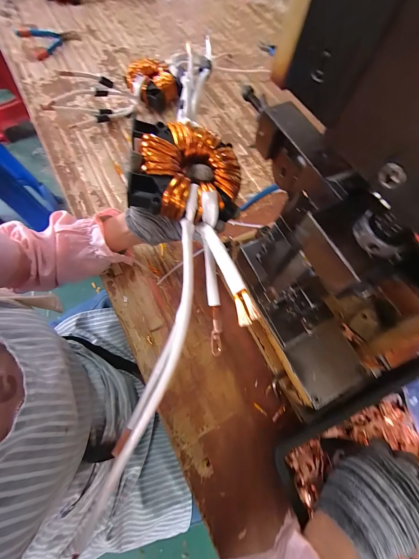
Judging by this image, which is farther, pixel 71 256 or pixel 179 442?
pixel 71 256

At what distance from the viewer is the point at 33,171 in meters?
1.27

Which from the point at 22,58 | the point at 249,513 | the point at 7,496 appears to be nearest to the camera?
the point at 7,496

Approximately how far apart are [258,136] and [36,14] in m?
0.99

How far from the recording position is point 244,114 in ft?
1.85

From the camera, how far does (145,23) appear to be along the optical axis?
0.72 metres

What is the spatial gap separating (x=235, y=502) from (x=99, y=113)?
76.5 cm

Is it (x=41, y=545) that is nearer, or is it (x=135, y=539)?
(x=41, y=545)

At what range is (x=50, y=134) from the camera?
1.659 feet

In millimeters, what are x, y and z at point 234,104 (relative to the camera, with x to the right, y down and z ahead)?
(66, -460, 584)

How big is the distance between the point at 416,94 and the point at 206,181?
19.0 centimetres

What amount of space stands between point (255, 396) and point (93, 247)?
0.33 metres

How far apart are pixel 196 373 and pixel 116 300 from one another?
178mm

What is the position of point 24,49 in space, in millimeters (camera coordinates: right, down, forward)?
(-504, -627, 604)

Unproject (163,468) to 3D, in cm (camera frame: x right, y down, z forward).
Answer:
(-9.1, 37.4, 44.0)

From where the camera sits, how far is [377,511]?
21.7 cm

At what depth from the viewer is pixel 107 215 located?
0.35m

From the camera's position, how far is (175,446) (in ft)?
1.00

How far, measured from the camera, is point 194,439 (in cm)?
31.0

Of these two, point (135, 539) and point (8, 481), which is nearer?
point (8, 481)

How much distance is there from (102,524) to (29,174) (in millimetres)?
1284

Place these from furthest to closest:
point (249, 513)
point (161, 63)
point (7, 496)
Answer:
1. point (161, 63)
2. point (249, 513)
3. point (7, 496)

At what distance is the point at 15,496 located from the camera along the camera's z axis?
0.559ft
